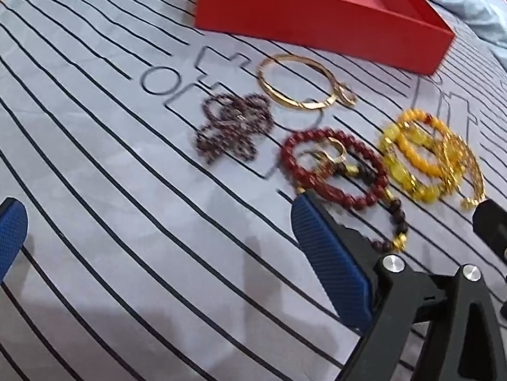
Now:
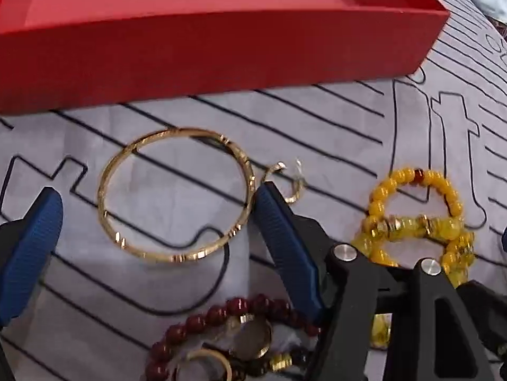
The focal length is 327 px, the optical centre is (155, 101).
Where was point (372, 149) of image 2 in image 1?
[400, 97]
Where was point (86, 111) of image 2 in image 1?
[246, 38]
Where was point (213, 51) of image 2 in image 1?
[322, 18]
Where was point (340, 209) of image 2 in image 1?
[380, 114]
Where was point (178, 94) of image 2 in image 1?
[298, 43]
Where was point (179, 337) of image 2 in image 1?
[299, 137]
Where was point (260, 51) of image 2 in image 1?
[345, 26]
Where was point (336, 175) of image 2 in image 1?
[378, 100]
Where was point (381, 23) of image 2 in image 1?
[409, 27]
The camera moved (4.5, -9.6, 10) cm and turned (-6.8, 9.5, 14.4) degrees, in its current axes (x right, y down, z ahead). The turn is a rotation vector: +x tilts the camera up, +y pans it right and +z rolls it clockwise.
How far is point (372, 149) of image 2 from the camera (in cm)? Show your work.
Match in image 1: (400, 97)
Lens distortion: too large to triangulate
Depth ≈ 13.0 cm
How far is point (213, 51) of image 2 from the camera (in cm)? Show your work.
Match in image 1: (322, 18)
Lens distortion: too large to triangulate
Depth ≈ 12.6 cm
